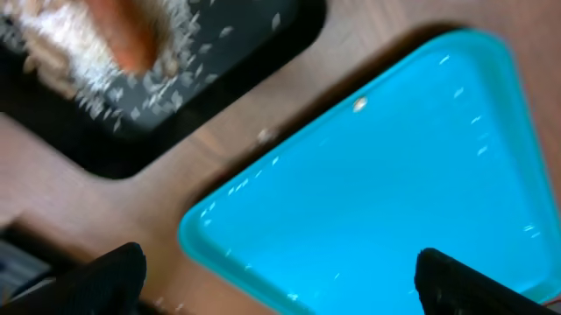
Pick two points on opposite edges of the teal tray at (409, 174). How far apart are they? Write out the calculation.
Physical size: about 32.3 cm
Edge pixels: (190, 256), (539, 154)
Apparent size = sqrt((539 - 190)^2 + (256 - 154)^2) = 364 px
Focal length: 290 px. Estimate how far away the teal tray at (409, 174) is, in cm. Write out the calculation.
Distance = focal length * physical size / apparent size = 290 * 32.3 / 364 = 25.7 cm
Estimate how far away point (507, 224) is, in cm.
30.4
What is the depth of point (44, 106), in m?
0.184
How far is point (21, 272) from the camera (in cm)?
26.2
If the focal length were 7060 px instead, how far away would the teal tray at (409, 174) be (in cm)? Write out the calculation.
Distance = focal length * physical size / apparent size = 7060 * 32.3 / 364 = 626.5 cm
